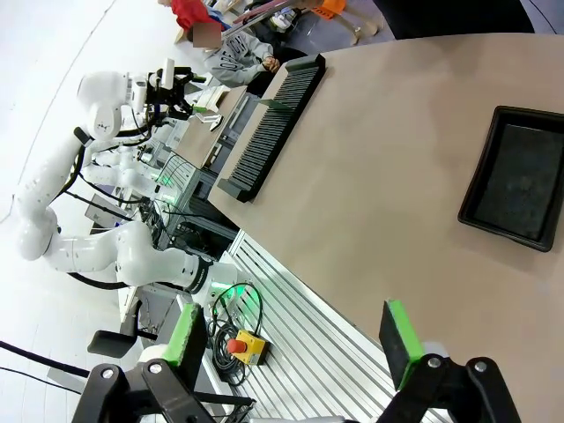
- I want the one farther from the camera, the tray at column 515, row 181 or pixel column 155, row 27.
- Pixel column 155, row 27.
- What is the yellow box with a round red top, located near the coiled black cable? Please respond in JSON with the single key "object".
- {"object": "emergency stop button"}
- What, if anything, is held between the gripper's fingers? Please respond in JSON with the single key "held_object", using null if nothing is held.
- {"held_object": null}
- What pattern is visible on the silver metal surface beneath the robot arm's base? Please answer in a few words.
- Parallel straight grooves
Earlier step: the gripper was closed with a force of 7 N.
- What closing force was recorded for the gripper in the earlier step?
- The recorded closing force was 7 N.
